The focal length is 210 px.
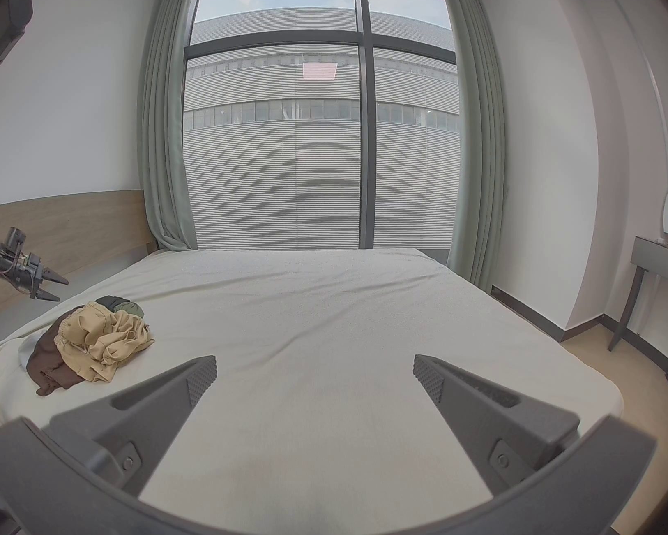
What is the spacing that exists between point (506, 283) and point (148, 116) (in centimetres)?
293.6

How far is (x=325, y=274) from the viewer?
1030mm

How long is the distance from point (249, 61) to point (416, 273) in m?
1.830

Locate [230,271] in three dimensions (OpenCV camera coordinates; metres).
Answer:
(-0.524, 0.026, 1.010)

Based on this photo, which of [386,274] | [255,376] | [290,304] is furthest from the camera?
[386,274]

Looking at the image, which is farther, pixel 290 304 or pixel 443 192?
pixel 443 192

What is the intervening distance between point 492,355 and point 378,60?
6.035 ft

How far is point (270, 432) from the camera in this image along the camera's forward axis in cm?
31.3

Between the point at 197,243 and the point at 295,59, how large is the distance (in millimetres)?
1593

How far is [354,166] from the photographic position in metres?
1.459

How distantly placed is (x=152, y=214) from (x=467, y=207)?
2.258 m

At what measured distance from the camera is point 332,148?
139.2cm

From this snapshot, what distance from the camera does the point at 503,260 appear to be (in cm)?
145.8

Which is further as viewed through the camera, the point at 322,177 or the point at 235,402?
the point at 322,177

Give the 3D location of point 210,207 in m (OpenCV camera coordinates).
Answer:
(-0.911, -0.437, 1.384)

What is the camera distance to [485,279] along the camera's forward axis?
1.539m

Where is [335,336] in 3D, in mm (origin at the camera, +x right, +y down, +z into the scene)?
(4, 193, 585)

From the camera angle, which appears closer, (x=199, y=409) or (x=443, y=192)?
(x=199, y=409)

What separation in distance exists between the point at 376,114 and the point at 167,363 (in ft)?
5.477

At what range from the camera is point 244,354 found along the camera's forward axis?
49.5 cm

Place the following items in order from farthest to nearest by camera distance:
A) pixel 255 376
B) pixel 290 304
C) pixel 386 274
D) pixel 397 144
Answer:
pixel 397 144 > pixel 386 274 > pixel 290 304 > pixel 255 376

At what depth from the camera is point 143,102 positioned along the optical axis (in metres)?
0.893

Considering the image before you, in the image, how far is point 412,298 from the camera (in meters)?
0.807
